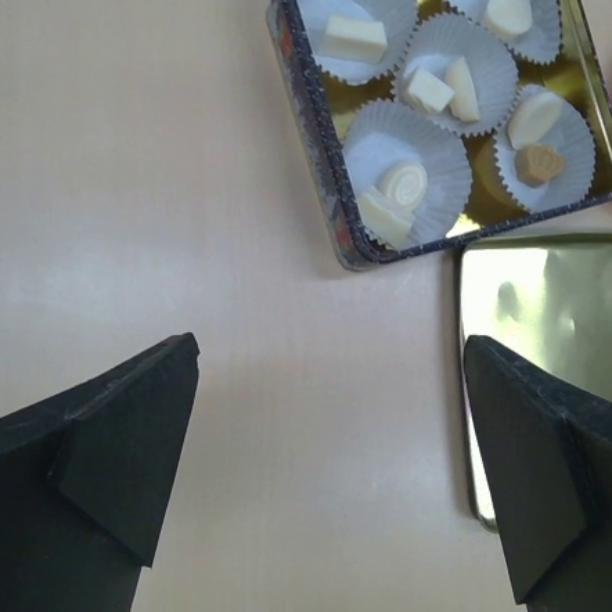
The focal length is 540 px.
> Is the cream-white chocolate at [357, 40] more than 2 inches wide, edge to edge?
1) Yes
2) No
2
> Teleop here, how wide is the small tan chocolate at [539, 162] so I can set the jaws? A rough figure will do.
1 inch
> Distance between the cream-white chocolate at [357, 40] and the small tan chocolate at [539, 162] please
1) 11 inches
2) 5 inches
2
